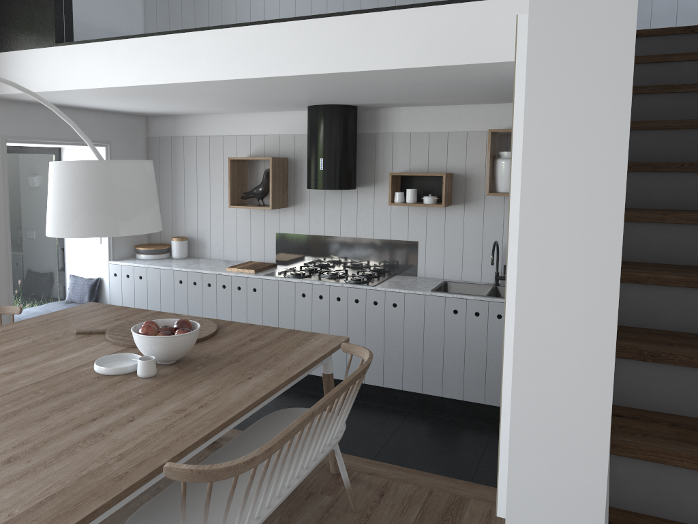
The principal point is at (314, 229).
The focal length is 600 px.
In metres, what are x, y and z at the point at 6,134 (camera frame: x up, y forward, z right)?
(0.73, 4.67, -2.39)

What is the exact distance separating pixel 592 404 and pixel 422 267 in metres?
3.91

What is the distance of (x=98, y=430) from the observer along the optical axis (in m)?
2.09

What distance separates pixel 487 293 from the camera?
4.36 metres

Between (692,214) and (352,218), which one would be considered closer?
(692,214)

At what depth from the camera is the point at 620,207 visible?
1058 mm

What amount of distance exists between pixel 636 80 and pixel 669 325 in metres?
1.69

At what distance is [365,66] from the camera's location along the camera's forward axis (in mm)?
3074

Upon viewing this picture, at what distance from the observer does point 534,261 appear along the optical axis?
1128mm

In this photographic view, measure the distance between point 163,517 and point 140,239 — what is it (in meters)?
4.30

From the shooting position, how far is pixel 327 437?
2539mm

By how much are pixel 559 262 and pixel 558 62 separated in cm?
36

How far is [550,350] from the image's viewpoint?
3.70 feet

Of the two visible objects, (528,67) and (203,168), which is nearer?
(528,67)

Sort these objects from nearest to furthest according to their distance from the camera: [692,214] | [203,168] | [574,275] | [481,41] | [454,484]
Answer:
[574,275]
[692,214]
[481,41]
[454,484]
[203,168]

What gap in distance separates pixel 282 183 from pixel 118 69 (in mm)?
1961

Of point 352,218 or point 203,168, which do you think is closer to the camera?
point 352,218

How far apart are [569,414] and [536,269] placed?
28 cm

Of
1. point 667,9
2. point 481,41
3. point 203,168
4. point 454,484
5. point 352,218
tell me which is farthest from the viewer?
point 203,168

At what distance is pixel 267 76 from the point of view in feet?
10.9

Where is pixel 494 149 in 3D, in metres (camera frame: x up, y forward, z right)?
(0.61, 4.58, 1.37)

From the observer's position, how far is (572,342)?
1112 millimetres

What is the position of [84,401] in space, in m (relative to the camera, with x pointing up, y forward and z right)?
(-0.67, 2.35, -0.89)
